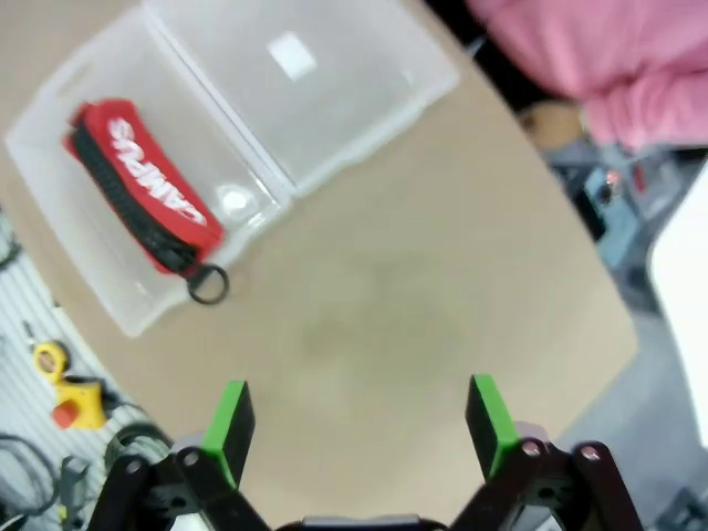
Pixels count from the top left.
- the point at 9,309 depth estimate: 20.3 in
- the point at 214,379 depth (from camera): 17.5 in
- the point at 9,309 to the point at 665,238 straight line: 44.2 in
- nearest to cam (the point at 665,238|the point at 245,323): the point at 245,323
